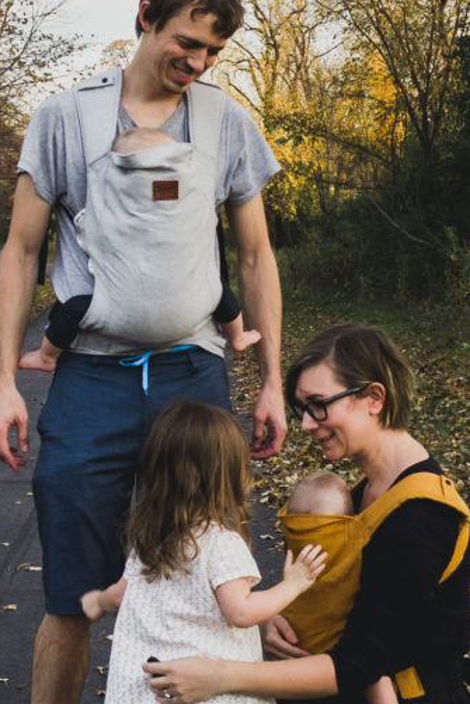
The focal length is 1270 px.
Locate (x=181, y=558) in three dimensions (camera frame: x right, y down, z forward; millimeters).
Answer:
(-132, 510, 3184)

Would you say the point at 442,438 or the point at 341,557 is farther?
the point at 442,438

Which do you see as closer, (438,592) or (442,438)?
(438,592)

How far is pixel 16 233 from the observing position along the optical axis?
3601 millimetres

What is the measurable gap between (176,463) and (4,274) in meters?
0.87

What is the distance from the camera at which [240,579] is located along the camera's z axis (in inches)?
124

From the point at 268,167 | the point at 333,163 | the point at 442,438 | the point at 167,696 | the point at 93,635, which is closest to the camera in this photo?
the point at 167,696

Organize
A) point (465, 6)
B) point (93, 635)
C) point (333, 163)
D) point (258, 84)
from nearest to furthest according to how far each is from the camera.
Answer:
1. point (93, 635)
2. point (465, 6)
3. point (333, 163)
4. point (258, 84)

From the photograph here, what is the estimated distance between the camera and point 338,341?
3.37 metres

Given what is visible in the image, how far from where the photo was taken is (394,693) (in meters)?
3.35

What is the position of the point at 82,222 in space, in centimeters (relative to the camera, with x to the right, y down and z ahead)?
(-42, -35, 344)

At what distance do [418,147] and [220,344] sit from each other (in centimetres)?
1885

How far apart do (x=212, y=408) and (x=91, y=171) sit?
0.75 metres

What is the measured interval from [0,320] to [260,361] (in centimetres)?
82

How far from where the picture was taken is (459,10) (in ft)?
67.9

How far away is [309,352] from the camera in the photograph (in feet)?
11.1

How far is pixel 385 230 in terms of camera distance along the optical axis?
23662mm

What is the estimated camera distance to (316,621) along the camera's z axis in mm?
3375

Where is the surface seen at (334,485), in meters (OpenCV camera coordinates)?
(0.26, 0.35, 3.38)

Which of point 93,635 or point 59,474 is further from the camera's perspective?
point 93,635

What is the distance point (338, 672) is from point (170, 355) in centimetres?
98

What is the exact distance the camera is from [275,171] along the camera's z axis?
12.4 feet

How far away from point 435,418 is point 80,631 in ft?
26.3
